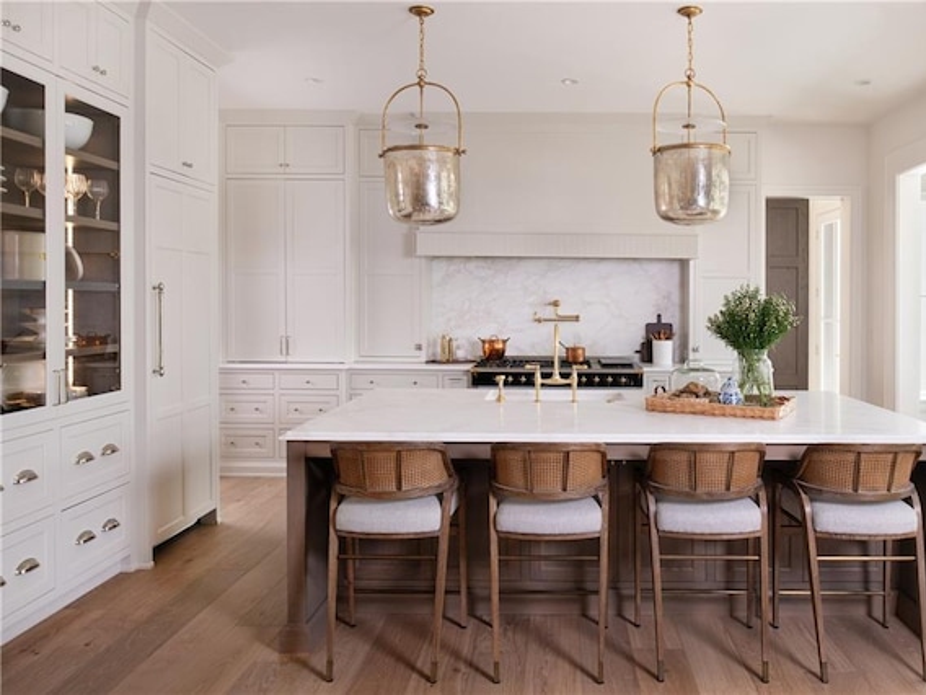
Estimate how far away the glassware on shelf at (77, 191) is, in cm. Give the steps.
Opposite edges: (76, 172), (73, 215)
Real size ≈ 19.1 cm
Size in pixels = sqrt((76 - 73)^2 + (215 - 172)^2) = 43 px
Focal length ≈ 750 px
Distance from the camera = focal length * real size / size in pixels = 750 * 19.1 / 43 = 333.1 cm
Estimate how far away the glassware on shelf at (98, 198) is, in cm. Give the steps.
Opposite edges: (98, 179), (98, 219)
Real size ≈ 18.8 cm
Size in pixels = 219 - 179 = 40 px
Distance from the camera = focal length * real size / size in pixels = 750 * 18.8 / 40 = 352.5 cm
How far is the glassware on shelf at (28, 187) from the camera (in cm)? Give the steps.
Opposite edges: (28, 168), (28, 206)
Real size ≈ 15.8 cm
Size in pixels = 206 - 168 = 38 px
Distance from the camera = focal length * real size / size in pixels = 750 * 15.8 / 38 = 311.8 cm
